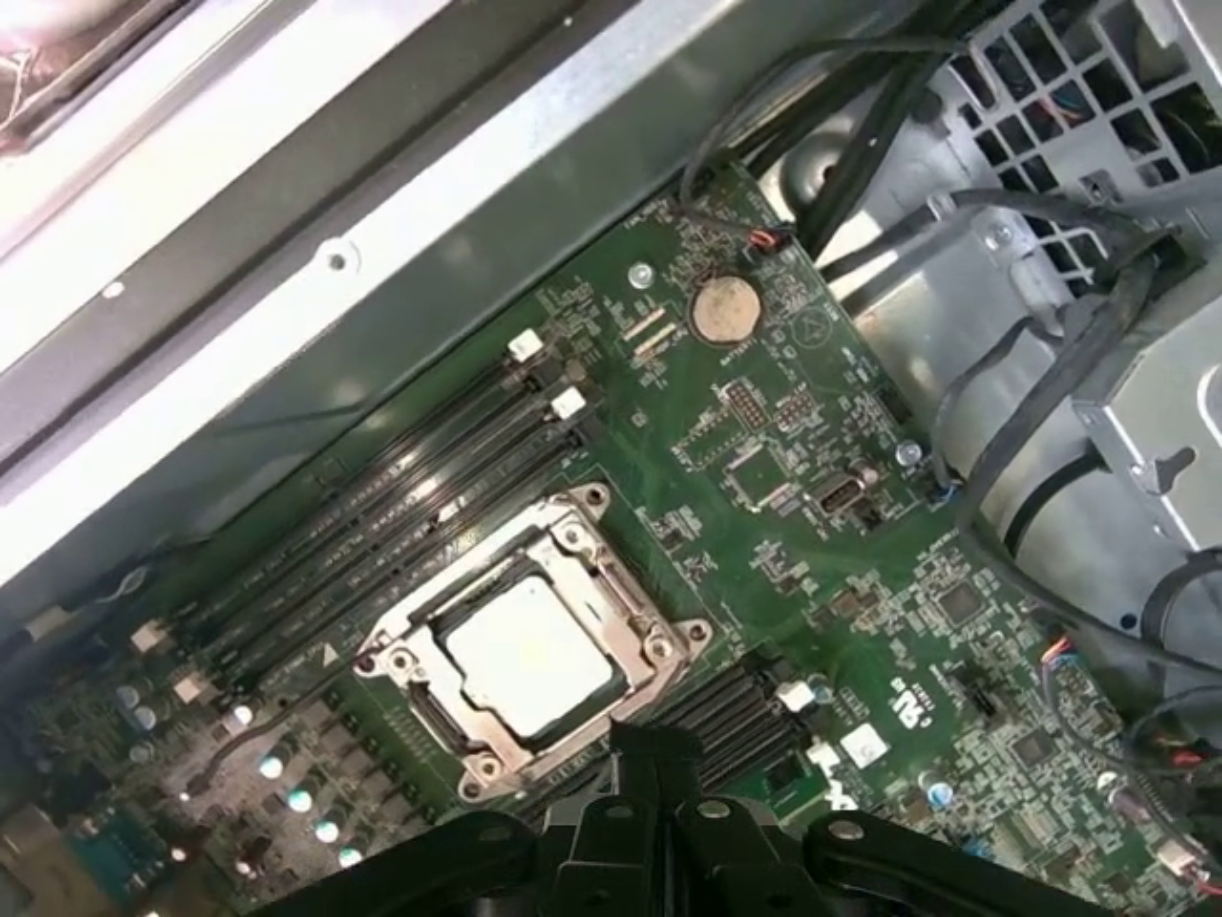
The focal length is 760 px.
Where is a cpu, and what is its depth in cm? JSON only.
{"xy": [529, 652], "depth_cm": 24.2}
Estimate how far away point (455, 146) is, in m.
0.08
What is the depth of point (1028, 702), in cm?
25.4
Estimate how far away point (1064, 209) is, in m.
0.21
